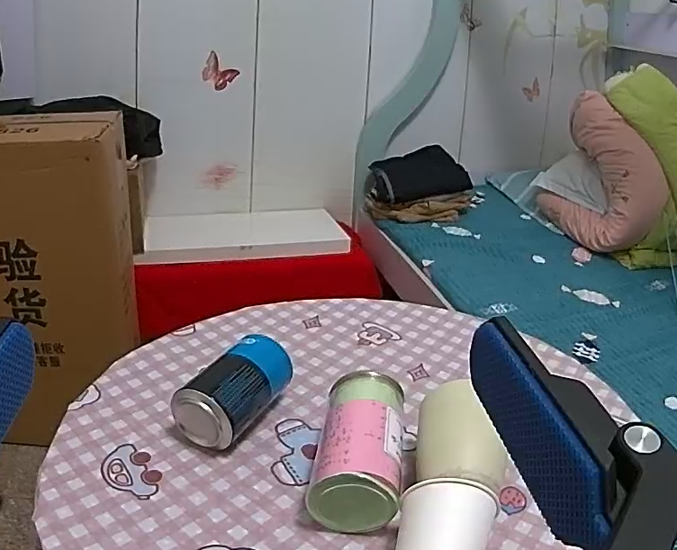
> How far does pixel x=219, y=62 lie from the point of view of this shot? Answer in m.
1.64 meters
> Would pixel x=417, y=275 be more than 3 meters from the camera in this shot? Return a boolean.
False
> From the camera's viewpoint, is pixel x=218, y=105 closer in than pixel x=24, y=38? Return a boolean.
False
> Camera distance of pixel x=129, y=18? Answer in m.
1.49 meters
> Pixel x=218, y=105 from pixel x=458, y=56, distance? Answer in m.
0.88 meters
